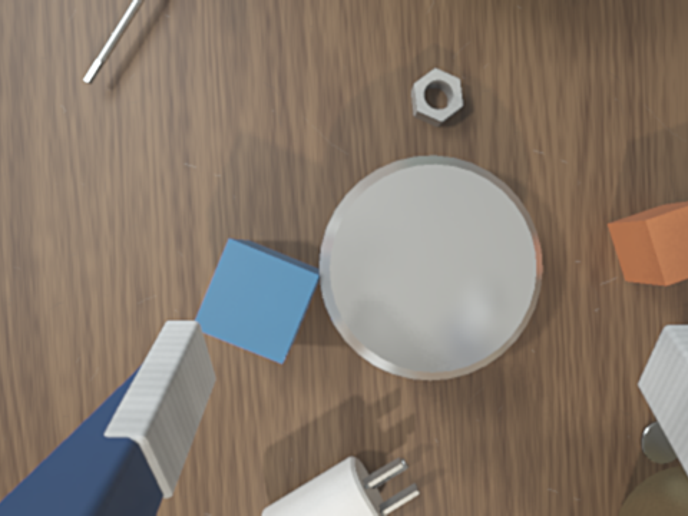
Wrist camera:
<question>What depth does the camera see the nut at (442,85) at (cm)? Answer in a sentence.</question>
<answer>The nut at (442,85) sits about 20.3 cm away.</answer>
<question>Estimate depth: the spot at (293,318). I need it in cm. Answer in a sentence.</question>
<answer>I'd estimate 17.5 cm.</answer>
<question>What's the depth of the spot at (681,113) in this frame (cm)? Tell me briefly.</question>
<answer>Roughly 20.8 cm from the viewpoint.</answer>
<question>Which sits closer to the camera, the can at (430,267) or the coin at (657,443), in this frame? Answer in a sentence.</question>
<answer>The can is in front.</answer>
